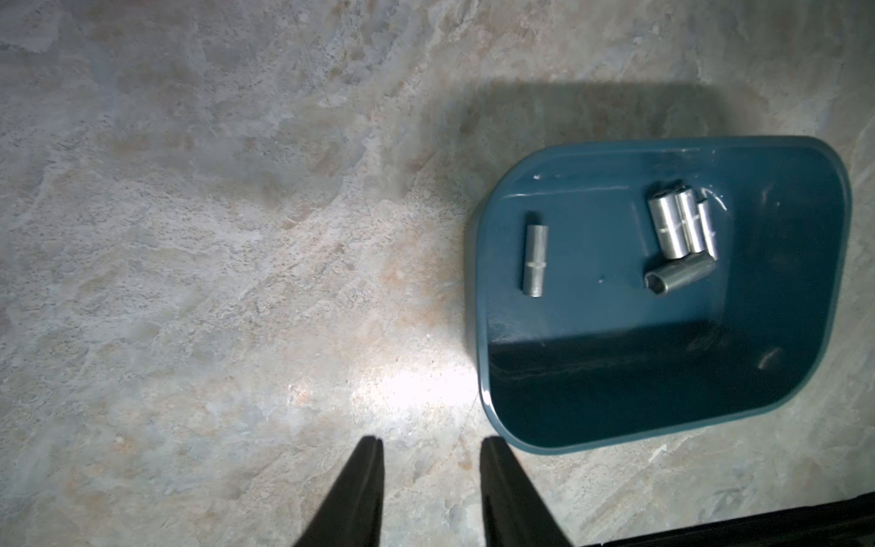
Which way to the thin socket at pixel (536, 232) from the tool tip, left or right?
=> Right, no doubt.
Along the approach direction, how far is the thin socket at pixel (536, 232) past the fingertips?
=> About 143 millimeters, forward only.
